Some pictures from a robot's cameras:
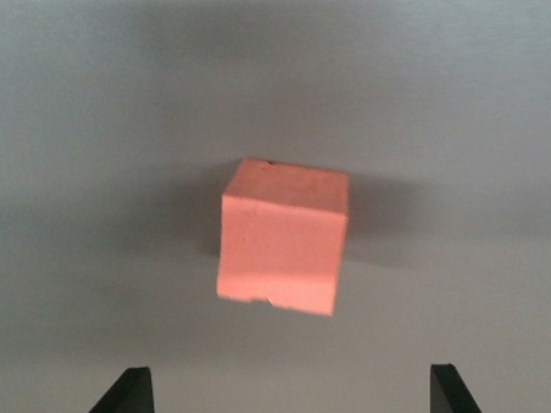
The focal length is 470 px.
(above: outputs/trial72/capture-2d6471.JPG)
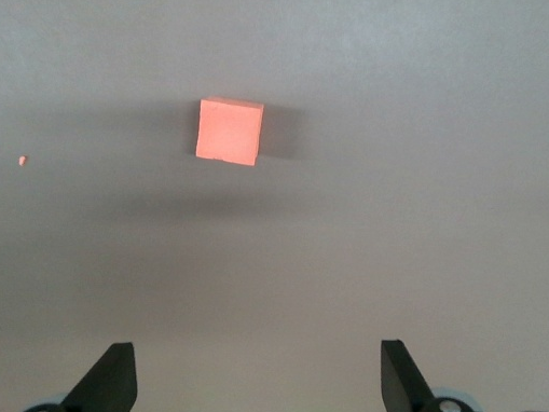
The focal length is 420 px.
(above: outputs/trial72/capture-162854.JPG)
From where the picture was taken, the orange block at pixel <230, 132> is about 42.4 cm away.
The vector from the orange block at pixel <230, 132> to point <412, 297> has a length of 31.4 cm.
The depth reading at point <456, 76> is 44.8 cm.
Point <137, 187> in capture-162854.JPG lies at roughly 50.6 cm from the camera.
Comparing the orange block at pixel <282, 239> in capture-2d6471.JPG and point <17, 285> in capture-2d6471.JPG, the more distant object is point <17, 285> in capture-2d6471.JPG.
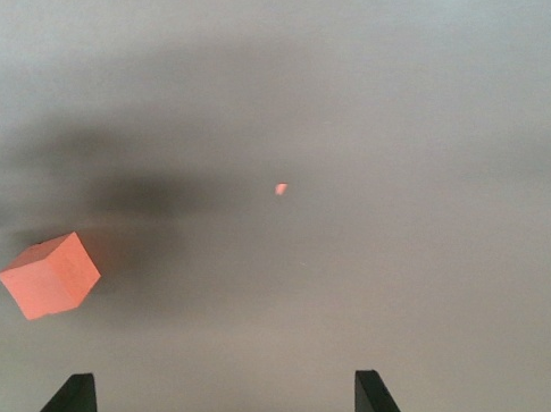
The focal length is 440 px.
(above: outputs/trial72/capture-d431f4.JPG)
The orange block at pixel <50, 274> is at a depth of 40.0 cm.
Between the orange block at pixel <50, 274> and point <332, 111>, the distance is 30.0 cm.
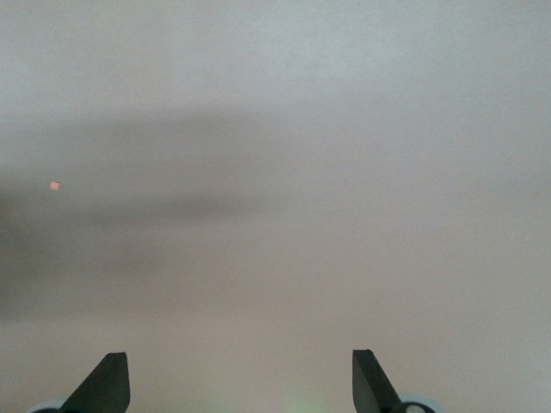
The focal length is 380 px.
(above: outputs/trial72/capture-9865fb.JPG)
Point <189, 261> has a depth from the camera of 57.4 cm.
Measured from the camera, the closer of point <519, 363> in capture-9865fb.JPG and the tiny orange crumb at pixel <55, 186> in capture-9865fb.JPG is the tiny orange crumb at pixel <55, 186> in capture-9865fb.JPG.
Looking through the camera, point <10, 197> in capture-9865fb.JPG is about 53.5 cm away.
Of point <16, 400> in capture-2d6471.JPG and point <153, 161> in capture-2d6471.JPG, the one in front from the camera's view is point <153, 161> in capture-2d6471.JPG.
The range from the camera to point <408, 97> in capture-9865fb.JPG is 51.4 cm.
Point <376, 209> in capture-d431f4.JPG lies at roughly 42.6 cm from the camera.
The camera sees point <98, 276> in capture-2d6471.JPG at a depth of 33.5 cm.
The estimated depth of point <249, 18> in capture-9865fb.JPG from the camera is 47.8 cm.
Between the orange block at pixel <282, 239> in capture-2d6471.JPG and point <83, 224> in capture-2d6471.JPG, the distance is 15.1 cm.
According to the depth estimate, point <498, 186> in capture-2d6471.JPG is 26.6 cm from the camera.
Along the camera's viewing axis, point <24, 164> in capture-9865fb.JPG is 52.2 cm out.
